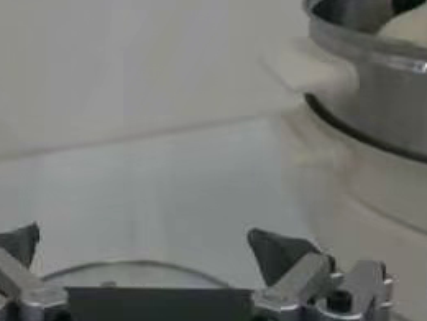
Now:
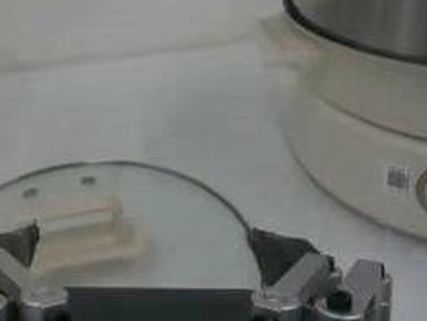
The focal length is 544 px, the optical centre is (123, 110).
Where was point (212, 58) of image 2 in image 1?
[226, 137]
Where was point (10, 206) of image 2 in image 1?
hidden
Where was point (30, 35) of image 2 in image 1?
[39, 120]
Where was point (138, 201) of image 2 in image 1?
hidden
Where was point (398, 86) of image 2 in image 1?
out of view
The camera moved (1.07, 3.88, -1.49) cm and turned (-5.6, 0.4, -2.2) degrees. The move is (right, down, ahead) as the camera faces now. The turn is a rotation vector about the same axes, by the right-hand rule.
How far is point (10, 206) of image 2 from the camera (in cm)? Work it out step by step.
Same point in image 1: hidden, so can't triangulate
Depth ~ 48.0 cm
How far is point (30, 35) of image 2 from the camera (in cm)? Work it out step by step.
Same point in image 1: (39, 120)
Lens distortion: small
Without the rotation = (39, 120) rotated by (5.6, -0.4, 2.2) degrees = (36, 63)
Parallax in y = 63 - 35 = 28 px
Pixels from centre = 63 - 110 = -47 px
Depth = (focal length * move down - pixels from centre * move ahead) / parallax = (544 * 3.88 - (-47) * (-1.49)) / 28 = (2110.72 - 70.03) / 28 = 2040.69 / 28 = 72.9 cm
